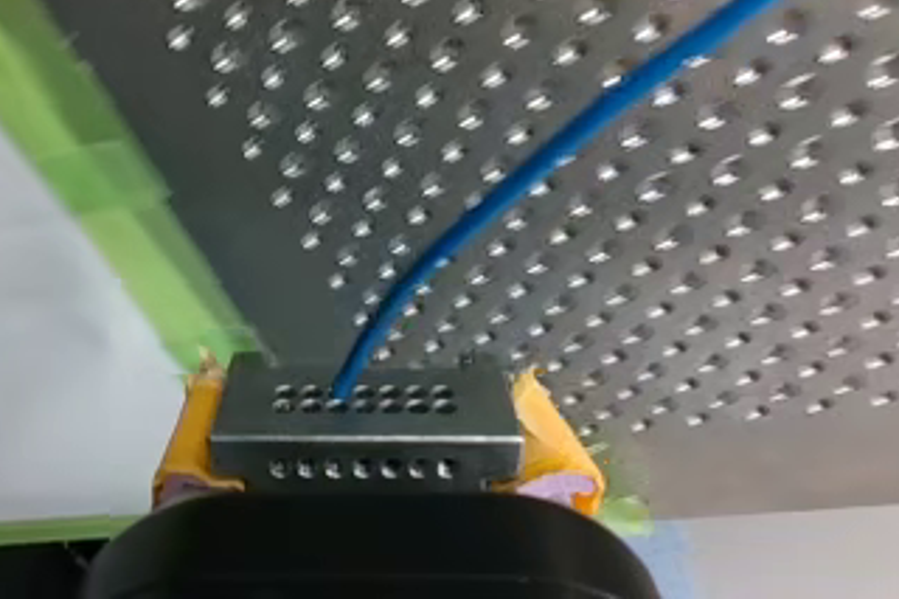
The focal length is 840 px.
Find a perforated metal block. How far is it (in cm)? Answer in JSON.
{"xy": [369, 423], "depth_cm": 11.0}
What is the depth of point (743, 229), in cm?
25.3
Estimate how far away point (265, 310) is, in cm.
31.9
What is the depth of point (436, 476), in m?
0.109
